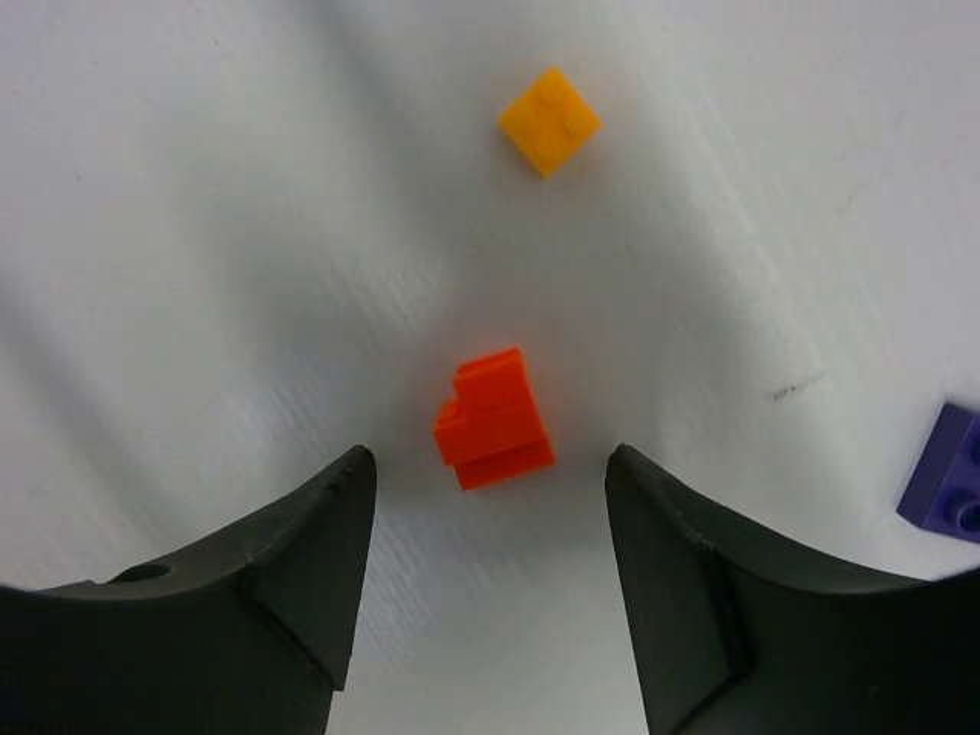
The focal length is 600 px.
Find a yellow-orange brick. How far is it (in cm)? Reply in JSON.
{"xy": [548, 120], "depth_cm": 12.5}
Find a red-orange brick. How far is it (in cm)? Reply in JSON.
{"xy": [493, 418], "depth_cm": 13.4}
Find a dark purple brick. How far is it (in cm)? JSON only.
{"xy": [950, 475], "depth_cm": 14.3}
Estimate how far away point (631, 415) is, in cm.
14.7
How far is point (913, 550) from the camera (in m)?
0.15
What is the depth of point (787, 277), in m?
0.14
